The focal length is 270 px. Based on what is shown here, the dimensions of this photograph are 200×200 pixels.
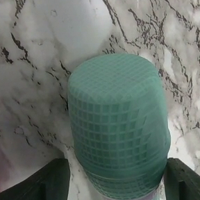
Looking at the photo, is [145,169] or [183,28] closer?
[145,169]

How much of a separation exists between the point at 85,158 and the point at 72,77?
0.034 m

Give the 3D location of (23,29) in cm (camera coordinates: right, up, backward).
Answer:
(-3.0, 2.8, -11.5)

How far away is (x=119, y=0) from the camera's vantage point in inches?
4.83

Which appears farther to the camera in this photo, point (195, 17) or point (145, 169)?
point (195, 17)

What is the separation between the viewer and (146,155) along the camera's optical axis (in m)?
0.110

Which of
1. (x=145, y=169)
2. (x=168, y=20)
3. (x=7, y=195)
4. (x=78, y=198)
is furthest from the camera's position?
(x=78, y=198)

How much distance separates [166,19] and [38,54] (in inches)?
2.48

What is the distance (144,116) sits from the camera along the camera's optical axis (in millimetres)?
102

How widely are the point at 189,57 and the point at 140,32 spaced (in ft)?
0.116

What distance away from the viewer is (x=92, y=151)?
0.110 meters

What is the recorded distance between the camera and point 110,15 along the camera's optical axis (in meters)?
0.124

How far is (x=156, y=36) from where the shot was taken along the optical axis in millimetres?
137

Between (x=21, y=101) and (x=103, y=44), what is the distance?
0.148 ft

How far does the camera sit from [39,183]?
0.103m

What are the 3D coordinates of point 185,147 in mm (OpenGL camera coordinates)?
(60, -33, -185)

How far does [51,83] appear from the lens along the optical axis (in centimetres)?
13.0
